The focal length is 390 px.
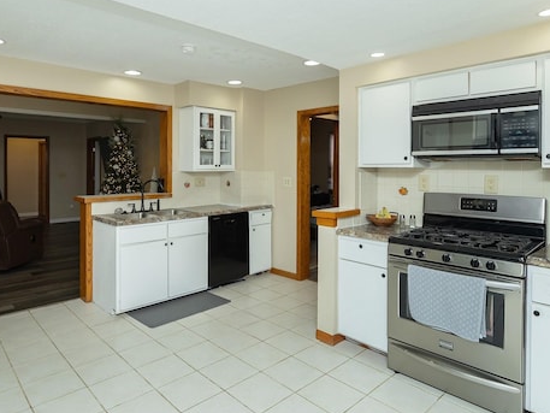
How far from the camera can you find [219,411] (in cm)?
227

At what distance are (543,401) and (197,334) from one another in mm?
2340

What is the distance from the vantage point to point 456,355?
2453 mm

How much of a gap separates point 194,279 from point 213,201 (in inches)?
47.5

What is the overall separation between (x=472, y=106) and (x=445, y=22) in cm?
61

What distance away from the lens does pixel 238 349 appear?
3.01 meters

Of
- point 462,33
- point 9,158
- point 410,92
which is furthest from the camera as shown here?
point 9,158

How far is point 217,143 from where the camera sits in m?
4.69

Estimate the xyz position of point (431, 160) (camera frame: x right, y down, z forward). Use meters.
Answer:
(1.22, -0.36, 3.09)

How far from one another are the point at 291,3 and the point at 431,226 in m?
1.99

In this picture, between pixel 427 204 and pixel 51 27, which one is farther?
pixel 427 204

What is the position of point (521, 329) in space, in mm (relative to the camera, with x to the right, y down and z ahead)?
(1339, 665, 2217)

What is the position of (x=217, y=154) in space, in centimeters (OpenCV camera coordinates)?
(-71, -63, 470)

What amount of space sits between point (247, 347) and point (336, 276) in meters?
0.89

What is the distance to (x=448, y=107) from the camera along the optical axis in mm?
2755

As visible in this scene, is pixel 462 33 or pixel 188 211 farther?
pixel 188 211

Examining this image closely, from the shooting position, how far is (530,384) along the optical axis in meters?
2.24

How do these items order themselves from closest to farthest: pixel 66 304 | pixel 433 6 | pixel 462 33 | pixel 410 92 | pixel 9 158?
pixel 433 6
pixel 462 33
pixel 410 92
pixel 66 304
pixel 9 158

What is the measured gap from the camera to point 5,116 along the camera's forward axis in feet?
25.4

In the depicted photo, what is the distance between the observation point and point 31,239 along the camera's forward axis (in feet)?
17.5

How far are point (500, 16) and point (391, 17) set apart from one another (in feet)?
2.01

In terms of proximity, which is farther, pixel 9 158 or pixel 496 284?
pixel 9 158

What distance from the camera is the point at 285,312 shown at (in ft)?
12.5
